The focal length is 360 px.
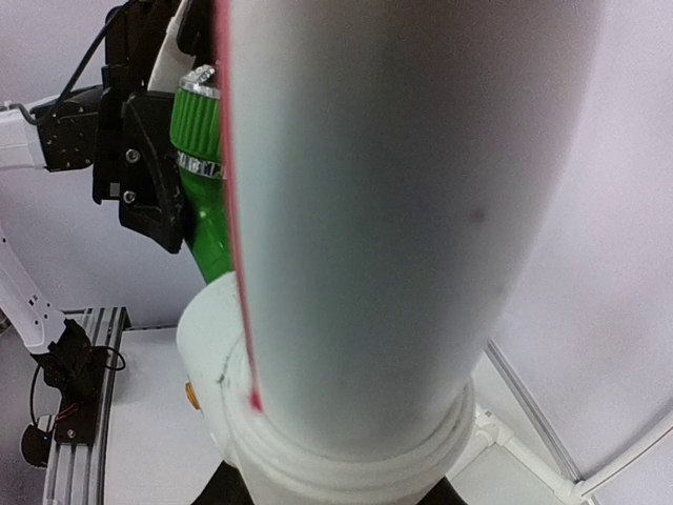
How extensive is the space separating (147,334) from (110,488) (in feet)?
1.029

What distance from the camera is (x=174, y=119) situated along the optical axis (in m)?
0.116

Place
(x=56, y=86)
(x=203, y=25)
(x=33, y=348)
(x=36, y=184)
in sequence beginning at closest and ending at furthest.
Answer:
(x=203, y=25) < (x=33, y=348) < (x=56, y=86) < (x=36, y=184)

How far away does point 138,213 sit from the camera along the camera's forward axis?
0.154 m

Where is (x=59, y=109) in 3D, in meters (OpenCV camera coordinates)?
(-0.198, -0.105, 0.201)

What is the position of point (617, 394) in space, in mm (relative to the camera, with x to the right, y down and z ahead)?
(440, 214, 402)

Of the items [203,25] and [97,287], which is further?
[97,287]

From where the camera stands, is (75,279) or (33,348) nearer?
(33,348)

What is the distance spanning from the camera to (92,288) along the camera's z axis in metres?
0.608

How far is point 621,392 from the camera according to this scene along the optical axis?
395 mm

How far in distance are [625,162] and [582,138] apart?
0.304 ft

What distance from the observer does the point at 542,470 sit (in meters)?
0.453

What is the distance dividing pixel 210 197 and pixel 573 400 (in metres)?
0.650

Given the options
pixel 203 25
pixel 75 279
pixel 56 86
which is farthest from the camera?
pixel 75 279

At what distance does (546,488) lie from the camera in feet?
1.400

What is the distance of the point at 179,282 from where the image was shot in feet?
2.094

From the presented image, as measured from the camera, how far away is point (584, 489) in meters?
0.387

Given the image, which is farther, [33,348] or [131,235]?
[131,235]

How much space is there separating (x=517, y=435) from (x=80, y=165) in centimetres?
70.2

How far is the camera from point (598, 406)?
1.428 feet

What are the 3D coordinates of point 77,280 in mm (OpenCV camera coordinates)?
(-492, 53, 591)

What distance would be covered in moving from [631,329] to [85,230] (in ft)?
2.924

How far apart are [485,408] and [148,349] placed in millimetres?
624
